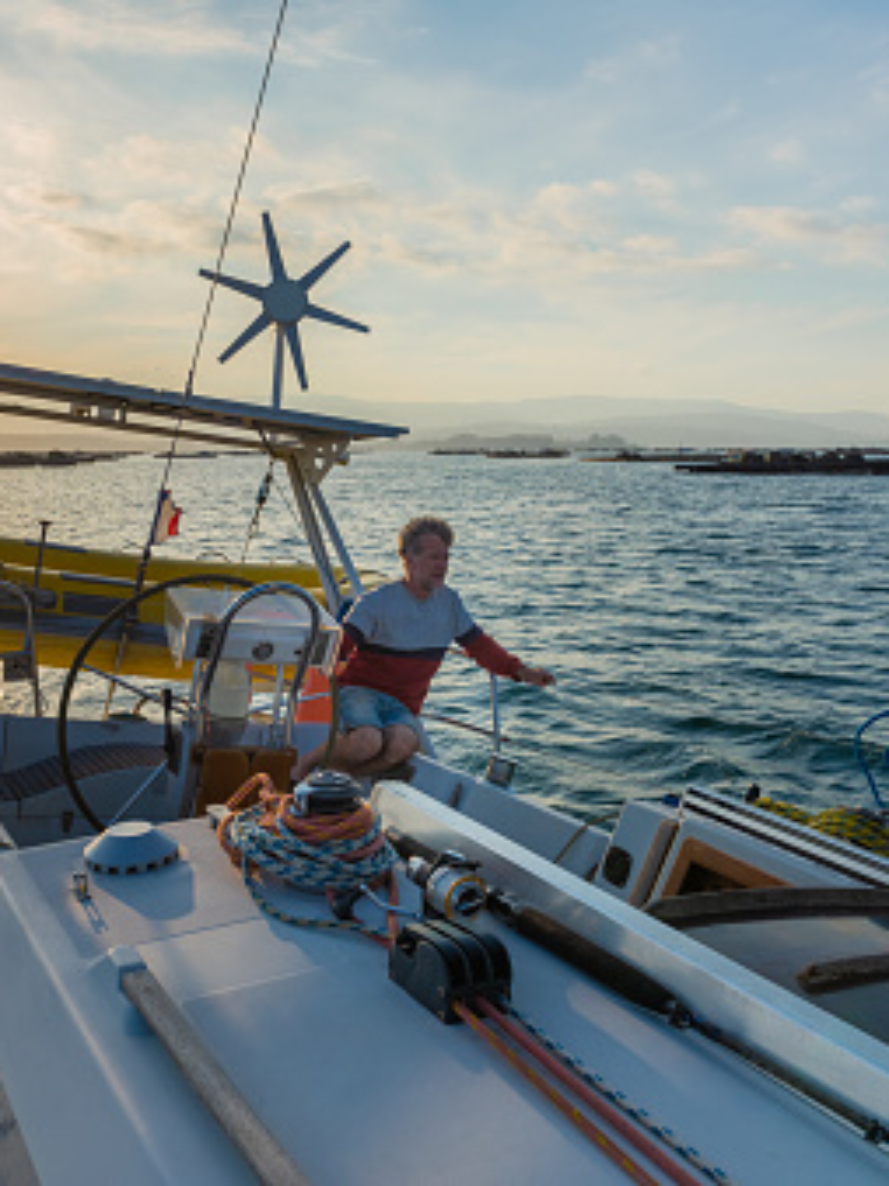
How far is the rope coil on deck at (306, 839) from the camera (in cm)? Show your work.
Edges: (216, 835), (386, 835)
Physical span ≈ 37.7 cm
Span in the image = 386 - 216 = 170 px
Focal length ≈ 950 px
Distance = focal length × physical span / span in the image = 950 × 37.7 / 170 = 210.7 cm
